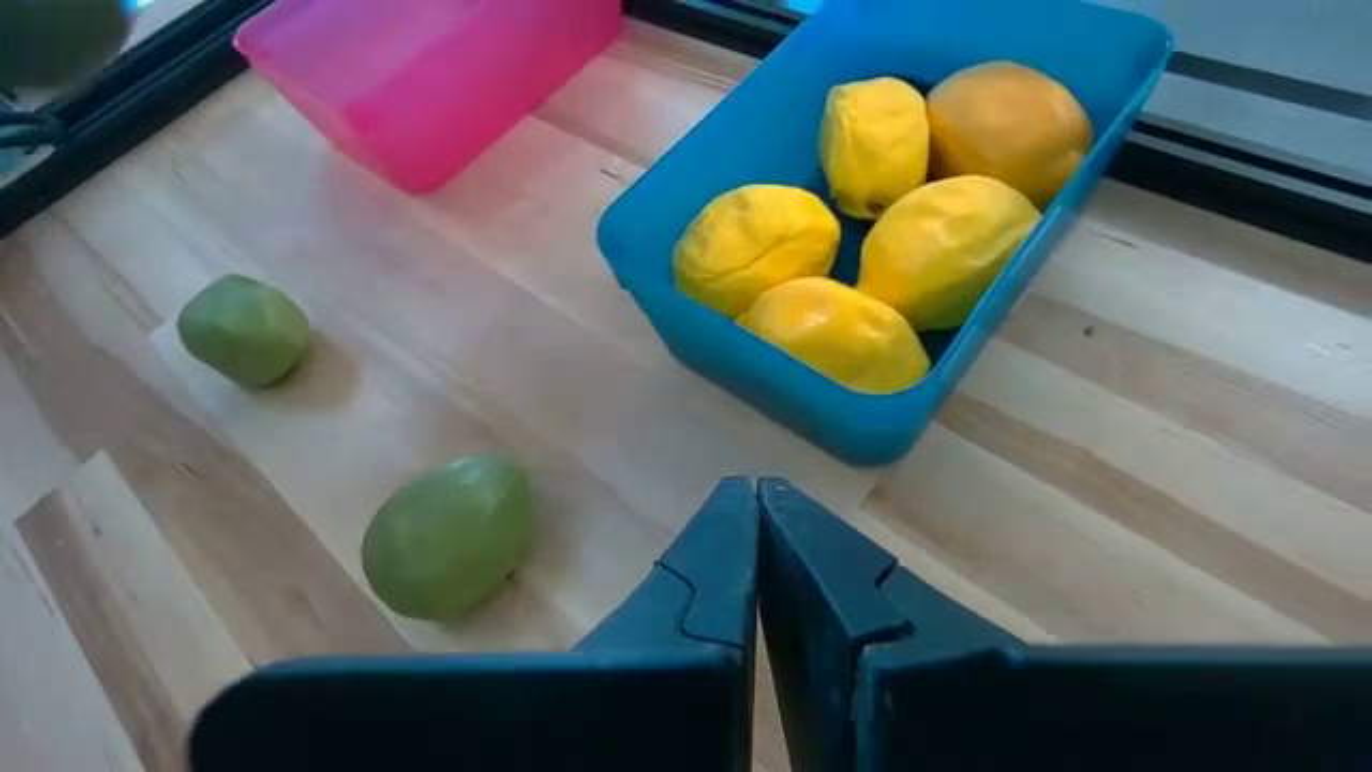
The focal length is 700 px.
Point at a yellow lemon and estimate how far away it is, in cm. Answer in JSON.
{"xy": [759, 239], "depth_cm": 25.3}
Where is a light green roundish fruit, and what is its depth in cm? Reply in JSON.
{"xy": [451, 532], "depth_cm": 22.2}
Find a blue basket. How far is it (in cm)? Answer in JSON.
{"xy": [1098, 46], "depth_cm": 25.3}
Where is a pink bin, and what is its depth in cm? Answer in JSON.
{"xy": [412, 76], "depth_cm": 32.4}
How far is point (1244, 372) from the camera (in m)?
0.239
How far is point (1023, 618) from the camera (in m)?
0.213
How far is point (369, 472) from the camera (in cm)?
28.5
